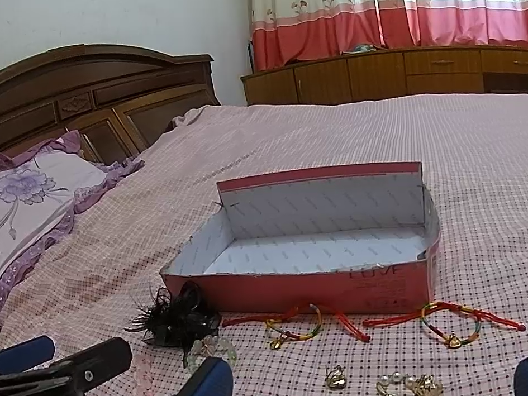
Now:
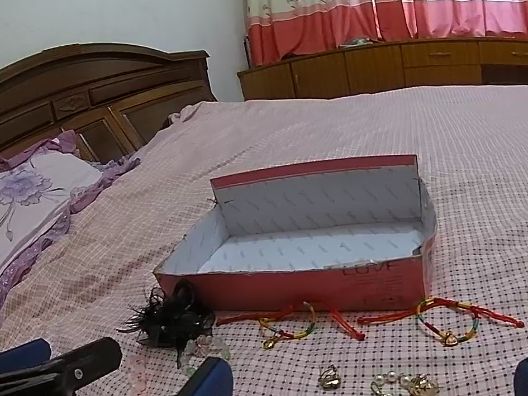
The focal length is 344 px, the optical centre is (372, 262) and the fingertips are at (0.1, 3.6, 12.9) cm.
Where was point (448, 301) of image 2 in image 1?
[452, 305]
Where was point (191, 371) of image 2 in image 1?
[194, 370]
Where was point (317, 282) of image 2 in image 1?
[322, 285]
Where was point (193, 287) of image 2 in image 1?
[199, 289]
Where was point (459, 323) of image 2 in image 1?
[462, 326]
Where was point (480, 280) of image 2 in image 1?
[483, 285]
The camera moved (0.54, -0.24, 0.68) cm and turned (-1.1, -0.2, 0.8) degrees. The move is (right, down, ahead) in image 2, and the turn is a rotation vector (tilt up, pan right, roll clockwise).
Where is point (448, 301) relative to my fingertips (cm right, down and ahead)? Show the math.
Same point in image 1: (452, 305)
Lens distortion: small
Without the rotation = (452, 305) rotated by (1.1, 0.2, -0.8) degrees = (454, 297)
Disparity in x = 454 - 448 = 6 px, too small to triangulate
Depth ≈ 27.8 cm
Right of the camera ≈ 6.3 cm
Down from the camera ≈ 3.2 cm
Offset = (right, down, depth) - fingertips = (6.3, 3.2, 27.8) - (0.1, 3.6, 12.9) = (6.2, -0.4, 14.9) cm
Between the fingers? no
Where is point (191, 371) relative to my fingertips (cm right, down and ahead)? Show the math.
Same point in image 1: (194, 370)
Lens distortion: too large to triangulate
Depth ≈ 23.9 cm
Right of the camera ≈ -14.5 cm
Down from the camera ≈ 8.8 cm
Offset = (right, down, depth) - fingertips = (-14.5, 8.8, 23.9) - (0.1, 3.6, 12.9) = (-14.6, 5.2, 11.0) cm
Between the fingers? no
